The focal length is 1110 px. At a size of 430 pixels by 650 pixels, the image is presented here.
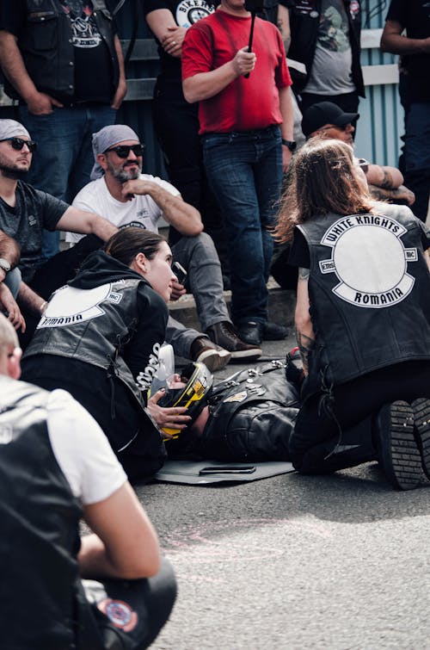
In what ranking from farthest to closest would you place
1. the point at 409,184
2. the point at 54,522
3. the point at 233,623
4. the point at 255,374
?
the point at 409,184
the point at 255,374
the point at 233,623
the point at 54,522

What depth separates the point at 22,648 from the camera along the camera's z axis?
7.52 feet

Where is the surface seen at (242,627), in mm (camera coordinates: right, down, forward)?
(77, 860, 3162)

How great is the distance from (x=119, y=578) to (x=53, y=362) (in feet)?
6.51

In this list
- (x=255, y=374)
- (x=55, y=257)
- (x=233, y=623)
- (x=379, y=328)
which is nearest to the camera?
(x=233, y=623)

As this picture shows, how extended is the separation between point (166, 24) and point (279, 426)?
353 cm

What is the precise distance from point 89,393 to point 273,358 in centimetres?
243

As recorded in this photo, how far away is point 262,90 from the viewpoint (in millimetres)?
6918

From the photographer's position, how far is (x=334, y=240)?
458cm

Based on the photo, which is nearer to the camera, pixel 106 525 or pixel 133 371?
pixel 106 525

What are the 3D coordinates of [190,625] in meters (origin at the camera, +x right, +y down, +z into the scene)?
(-0.07, 0.86, 3.20)

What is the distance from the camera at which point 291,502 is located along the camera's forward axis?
14.3 feet

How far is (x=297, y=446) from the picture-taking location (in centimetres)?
463

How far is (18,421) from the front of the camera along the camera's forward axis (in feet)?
7.66

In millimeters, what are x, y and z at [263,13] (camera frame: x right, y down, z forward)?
(337, -2161, 7703)

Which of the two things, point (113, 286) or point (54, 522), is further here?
point (113, 286)

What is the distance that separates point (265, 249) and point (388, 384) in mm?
2879

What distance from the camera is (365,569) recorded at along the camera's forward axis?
3.56 meters

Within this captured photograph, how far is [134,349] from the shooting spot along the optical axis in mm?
4691

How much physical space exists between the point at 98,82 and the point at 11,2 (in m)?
0.75

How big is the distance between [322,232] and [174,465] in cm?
129

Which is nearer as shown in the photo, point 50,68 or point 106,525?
point 106,525

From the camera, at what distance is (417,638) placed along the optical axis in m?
3.02
